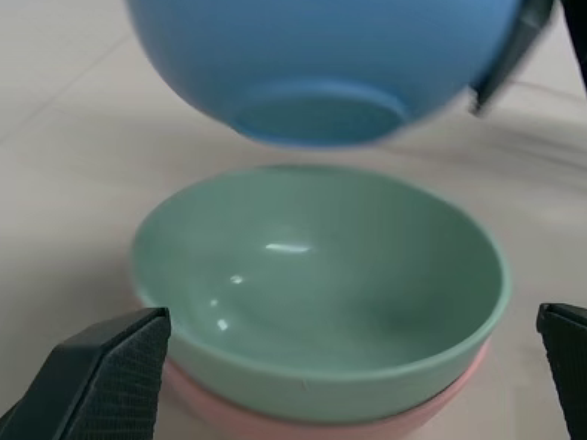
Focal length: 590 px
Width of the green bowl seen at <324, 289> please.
About 12.9 cm, judging by the image.

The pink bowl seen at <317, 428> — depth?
It's 18.0 cm away.

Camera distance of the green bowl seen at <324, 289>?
26.9 cm, roughly.

